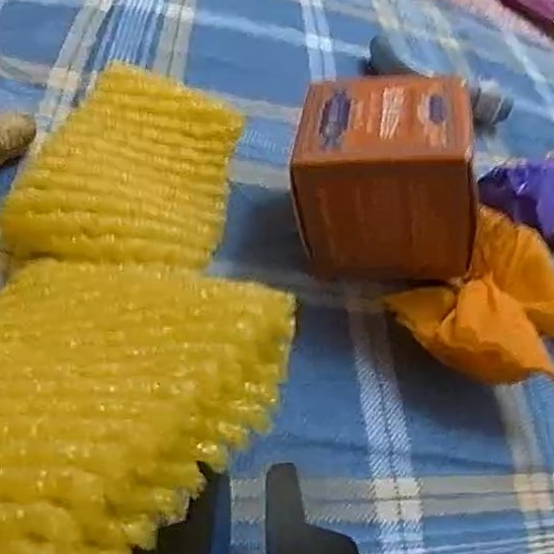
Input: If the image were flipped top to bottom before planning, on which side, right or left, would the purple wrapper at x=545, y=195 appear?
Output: right
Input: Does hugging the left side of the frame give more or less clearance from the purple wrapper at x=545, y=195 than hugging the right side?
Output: more
